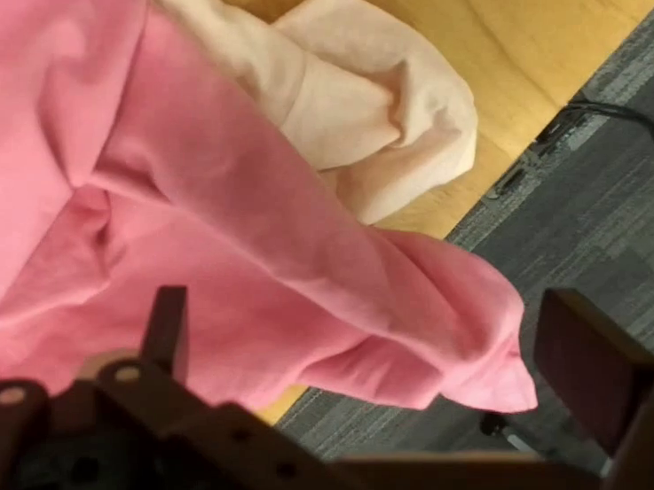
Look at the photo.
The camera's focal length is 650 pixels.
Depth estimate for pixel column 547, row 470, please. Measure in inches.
Close to 3.9 inches.
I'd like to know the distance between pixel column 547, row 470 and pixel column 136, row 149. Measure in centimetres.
~17.5 centimetres
